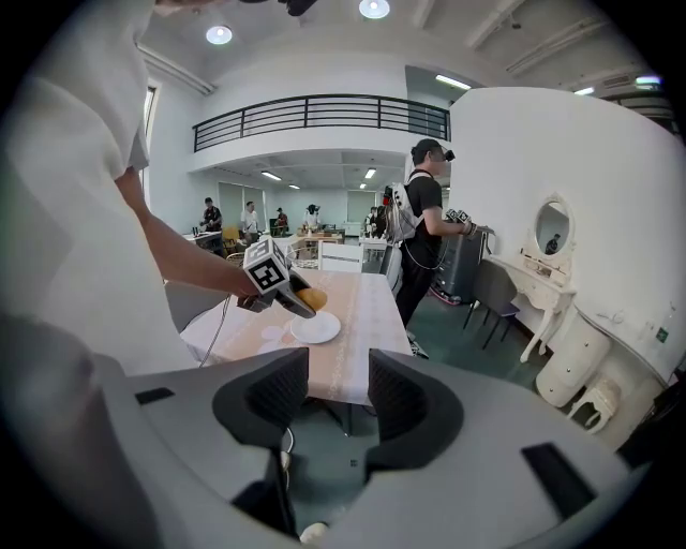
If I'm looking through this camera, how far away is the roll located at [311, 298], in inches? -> 14.9 inches
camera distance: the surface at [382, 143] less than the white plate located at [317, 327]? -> No
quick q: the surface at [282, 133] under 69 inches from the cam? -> No
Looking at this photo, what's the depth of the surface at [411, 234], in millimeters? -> 1007 millimeters
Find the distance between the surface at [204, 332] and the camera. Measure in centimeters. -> 40.2 centimeters
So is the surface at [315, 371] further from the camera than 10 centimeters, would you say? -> Yes
